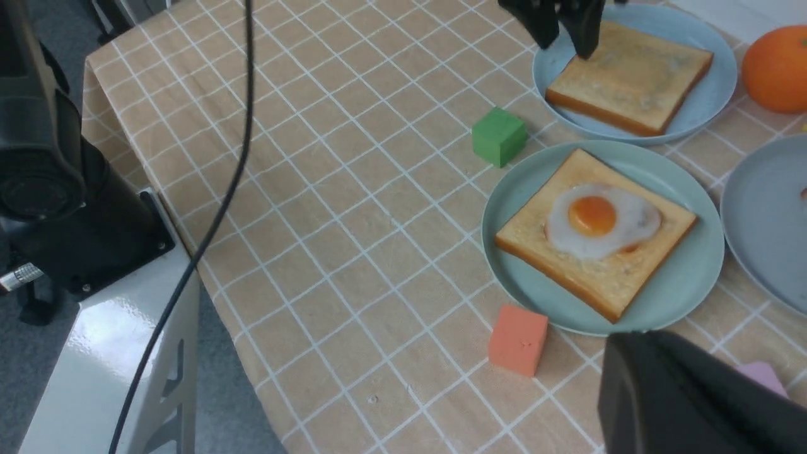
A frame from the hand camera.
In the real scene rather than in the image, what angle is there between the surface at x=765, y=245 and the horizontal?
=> 2 deg
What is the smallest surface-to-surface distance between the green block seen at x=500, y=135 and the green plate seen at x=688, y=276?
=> 2cm
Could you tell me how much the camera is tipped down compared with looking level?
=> 54 deg
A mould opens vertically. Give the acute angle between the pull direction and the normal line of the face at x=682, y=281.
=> 19 deg
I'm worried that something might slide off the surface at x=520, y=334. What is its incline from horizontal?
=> 3 deg
